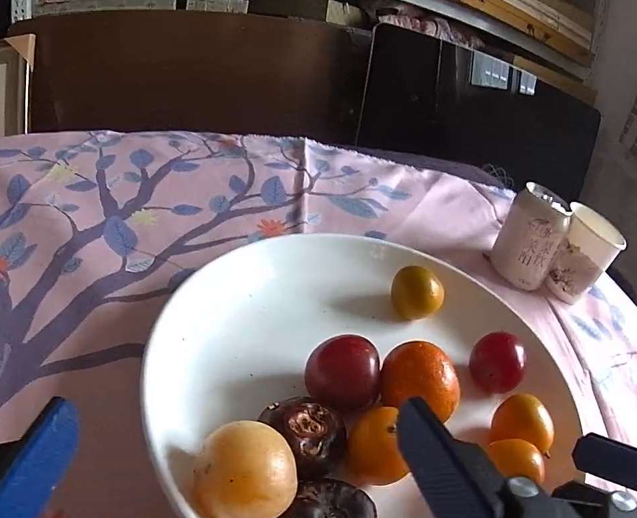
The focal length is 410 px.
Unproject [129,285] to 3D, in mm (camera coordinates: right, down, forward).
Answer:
(-124, 16, 250)

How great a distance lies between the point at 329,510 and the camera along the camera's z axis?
0.137 metres

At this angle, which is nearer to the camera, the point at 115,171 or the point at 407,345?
the point at 407,345

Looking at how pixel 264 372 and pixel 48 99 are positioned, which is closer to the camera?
pixel 264 372

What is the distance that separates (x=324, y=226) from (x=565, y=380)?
0.776ft

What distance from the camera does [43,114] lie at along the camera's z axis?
838mm

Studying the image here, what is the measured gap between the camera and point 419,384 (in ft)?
0.612

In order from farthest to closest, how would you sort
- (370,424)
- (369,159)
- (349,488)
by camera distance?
(369,159) → (370,424) → (349,488)

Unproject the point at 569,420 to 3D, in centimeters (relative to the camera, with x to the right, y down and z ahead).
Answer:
(16.3, 9.3, 20.7)

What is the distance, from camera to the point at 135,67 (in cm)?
87.7

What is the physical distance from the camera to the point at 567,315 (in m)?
0.354

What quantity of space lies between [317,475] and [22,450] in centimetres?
12.2

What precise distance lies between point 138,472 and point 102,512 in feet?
0.086

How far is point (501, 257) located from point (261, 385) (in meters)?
0.279

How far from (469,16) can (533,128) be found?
0.401 m

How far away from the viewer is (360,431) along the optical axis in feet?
0.560

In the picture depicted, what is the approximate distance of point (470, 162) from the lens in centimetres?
118.7

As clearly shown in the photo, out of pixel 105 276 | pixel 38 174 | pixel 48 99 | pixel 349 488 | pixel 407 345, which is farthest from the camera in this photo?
pixel 48 99

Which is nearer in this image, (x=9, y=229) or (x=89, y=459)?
(x=89, y=459)

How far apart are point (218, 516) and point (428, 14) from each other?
52.65 inches

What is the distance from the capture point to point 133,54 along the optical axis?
86.1 cm

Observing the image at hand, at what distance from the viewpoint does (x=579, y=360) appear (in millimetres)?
304

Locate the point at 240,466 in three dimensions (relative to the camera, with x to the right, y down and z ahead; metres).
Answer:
(-0.025, 0.071, 0.127)
